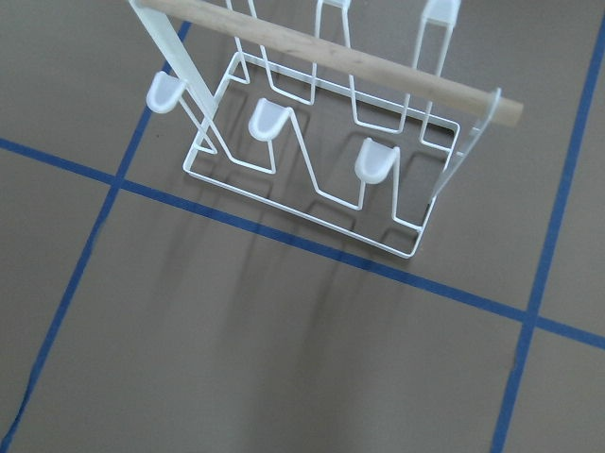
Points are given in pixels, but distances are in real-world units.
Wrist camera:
What is the direct line distance between the spot at (66, 157) and the spot at (211, 133)? Tell me briefly.
approx 15.1 centimetres

Compute the depth of the spot at (66, 157) in camera coordinates. Tell me briefly.
Maybe 44.1 centimetres.

What depth would a depth sensor at the camera report for the spot at (514, 401)? Tell me briefly.
36.0 centimetres from the camera.

what is the distance from camera to the spot at (127, 29) minus the distance to the spot at (479, 309)
Tell me briefly.
Close to 8.6 centimetres.

For this image, is the spot at (80, 215) less than 100 centimetres away from the camera?
yes

Estimate the distance from the camera to the spot at (314, 291). Tell me briefly.
About 39.2 centimetres.

